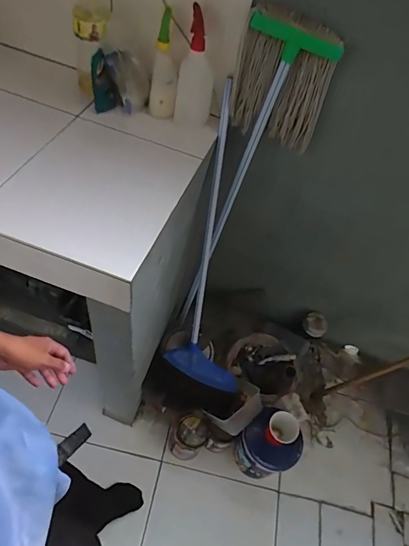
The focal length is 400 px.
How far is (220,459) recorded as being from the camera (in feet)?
4.428

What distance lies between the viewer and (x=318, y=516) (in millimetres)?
1283

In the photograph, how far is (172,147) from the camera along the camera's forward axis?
960 mm

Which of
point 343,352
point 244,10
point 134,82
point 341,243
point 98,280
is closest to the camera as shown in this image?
point 98,280

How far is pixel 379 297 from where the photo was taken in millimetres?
1529

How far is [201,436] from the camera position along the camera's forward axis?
126.5 centimetres

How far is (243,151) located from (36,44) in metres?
0.608

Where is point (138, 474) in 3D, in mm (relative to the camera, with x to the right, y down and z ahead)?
(-210, 645, 1265)

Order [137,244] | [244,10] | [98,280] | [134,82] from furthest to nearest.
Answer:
[137,244]
[134,82]
[244,10]
[98,280]

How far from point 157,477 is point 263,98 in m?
1.153

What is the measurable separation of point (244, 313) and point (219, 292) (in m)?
0.137

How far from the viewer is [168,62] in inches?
35.23

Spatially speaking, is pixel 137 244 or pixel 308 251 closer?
pixel 137 244

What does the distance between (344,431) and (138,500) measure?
773mm

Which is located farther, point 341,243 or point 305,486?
point 341,243

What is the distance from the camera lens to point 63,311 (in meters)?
1.352

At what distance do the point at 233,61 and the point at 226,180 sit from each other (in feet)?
0.953

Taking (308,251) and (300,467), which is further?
(308,251)

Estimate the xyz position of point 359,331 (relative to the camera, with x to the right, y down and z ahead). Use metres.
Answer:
(0.629, 0.238, 1.609)

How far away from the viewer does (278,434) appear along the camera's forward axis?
1.168 m

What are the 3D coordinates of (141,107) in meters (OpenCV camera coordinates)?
(-0.159, -0.415, 0.995)

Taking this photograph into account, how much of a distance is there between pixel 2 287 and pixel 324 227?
3.980ft

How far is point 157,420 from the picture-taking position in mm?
1350
